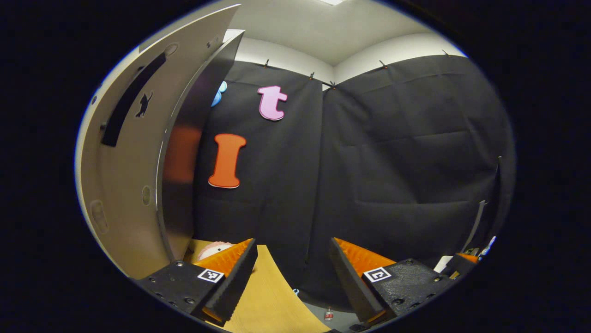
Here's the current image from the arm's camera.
Query: Along the viewing direction, how far away is the spot at pixel (x=214, y=146)? No need to be exact. Spell it out.
Result: fifty-seven centimetres
Query: Would you say the spot at pixel (x=293, y=104) or the spot at pixel (x=224, y=147) is farther from the camera?
Result: the spot at pixel (x=293, y=104)
Query: Please tell me the depth of the spot at pixel (x=250, y=92) as seen from the camera. No need to be exact. Spell it out.
Result: sixty-four centimetres
Query: the depth at the spot at pixel (x=228, y=151)? No need to be exact. Spell it out.
Result: sixty centimetres
